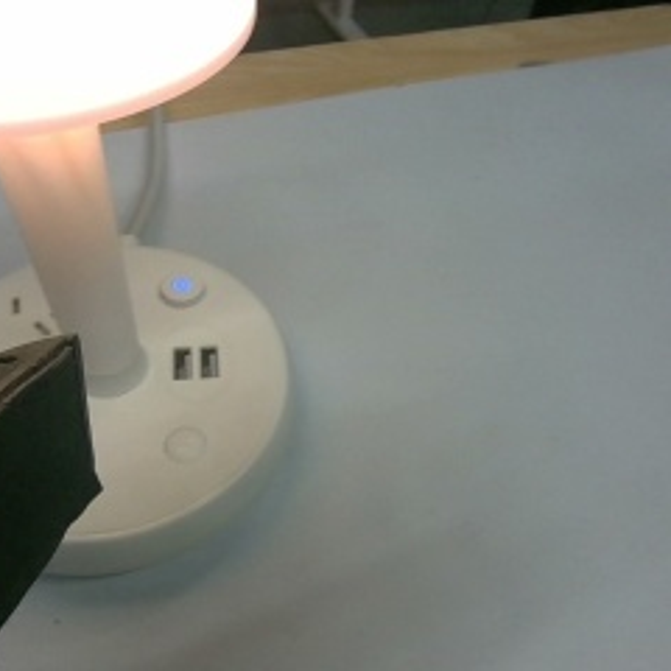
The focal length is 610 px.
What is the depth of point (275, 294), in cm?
26.3
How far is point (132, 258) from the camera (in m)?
0.225
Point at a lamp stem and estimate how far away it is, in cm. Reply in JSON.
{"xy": [51, 169], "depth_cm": 12.5}
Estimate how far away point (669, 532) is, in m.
0.215
